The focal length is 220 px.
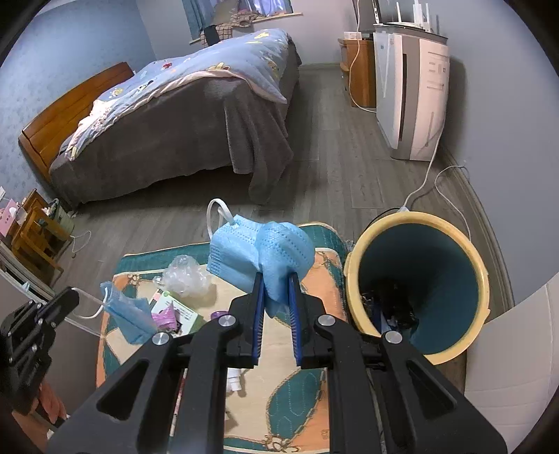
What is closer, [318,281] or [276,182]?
[318,281]

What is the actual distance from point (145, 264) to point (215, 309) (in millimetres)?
214

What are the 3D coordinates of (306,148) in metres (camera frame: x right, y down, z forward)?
(0.148, -0.390, 0.986)

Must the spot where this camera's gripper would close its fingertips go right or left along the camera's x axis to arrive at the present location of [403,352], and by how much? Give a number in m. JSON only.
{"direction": "right", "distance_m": 0.043}

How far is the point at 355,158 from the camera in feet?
2.874

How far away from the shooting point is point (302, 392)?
8.76 inches

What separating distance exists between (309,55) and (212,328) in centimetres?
320.2

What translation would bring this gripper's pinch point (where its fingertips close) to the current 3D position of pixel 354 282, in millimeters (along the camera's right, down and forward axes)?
(106, 38, 149)

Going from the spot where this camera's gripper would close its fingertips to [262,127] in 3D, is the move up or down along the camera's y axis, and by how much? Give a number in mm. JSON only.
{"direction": "up", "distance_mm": 377}

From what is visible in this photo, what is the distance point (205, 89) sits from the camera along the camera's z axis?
54.9cm

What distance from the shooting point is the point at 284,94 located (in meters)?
1.035

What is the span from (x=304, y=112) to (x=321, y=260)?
1245 mm

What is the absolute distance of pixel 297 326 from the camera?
0.076m

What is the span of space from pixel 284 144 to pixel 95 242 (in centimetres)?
116.9

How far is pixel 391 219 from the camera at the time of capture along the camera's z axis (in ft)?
1.083

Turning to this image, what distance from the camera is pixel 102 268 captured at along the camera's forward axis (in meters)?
0.784

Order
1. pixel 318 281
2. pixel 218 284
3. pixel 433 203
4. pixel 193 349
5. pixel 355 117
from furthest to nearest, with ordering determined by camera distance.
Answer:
pixel 355 117 > pixel 433 203 > pixel 218 284 > pixel 318 281 > pixel 193 349

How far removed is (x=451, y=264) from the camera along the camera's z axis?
0.307 m

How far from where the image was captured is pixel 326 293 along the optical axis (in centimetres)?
30.8

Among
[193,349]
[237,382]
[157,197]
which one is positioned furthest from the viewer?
[157,197]

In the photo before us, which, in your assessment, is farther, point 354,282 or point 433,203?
point 433,203

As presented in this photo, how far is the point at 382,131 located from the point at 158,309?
1174 millimetres

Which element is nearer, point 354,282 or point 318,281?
point 354,282

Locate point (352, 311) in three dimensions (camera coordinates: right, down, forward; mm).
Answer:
(100, 109, 256)

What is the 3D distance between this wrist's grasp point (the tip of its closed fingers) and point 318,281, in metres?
0.210

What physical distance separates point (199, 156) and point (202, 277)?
54.5cm

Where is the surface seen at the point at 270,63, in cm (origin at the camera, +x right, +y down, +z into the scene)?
(-2.4, -70.5, 71.8)
